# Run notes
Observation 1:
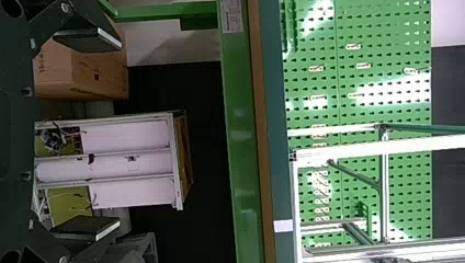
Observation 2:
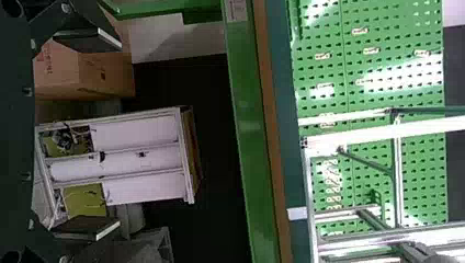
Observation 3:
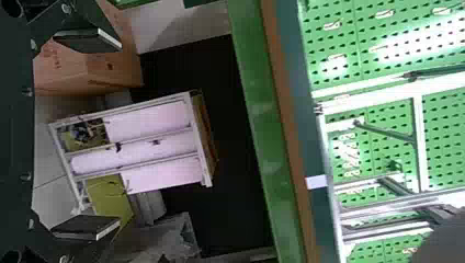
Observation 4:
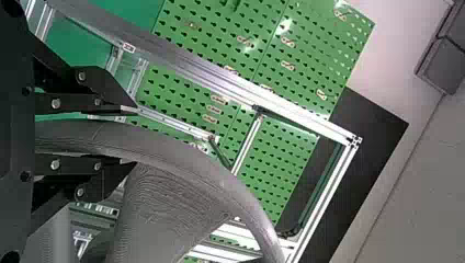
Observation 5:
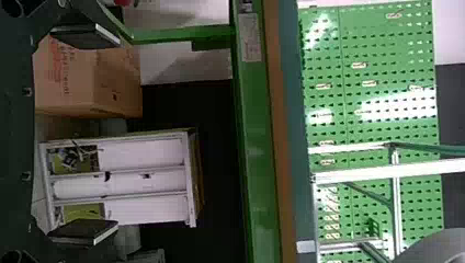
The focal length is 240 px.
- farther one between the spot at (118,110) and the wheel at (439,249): The spot at (118,110).
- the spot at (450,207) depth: 132 cm.
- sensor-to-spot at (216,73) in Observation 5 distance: 136 cm.
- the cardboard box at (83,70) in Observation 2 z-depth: 72 cm.
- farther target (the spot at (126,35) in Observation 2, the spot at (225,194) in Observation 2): The spot at (225,194) in Observation 2.
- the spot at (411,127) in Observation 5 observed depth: 127 cm.
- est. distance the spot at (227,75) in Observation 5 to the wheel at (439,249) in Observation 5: 119 cm.
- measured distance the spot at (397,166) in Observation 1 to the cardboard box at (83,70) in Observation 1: 152 cm.
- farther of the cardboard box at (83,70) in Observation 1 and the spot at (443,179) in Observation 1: The spot at (443,179) in Observation 1.
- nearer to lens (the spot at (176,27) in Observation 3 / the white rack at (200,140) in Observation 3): The white rack at (200,140) in Observation 3.
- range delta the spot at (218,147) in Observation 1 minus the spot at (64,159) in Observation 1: 43 cm.
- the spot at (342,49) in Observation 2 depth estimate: 119 cm.
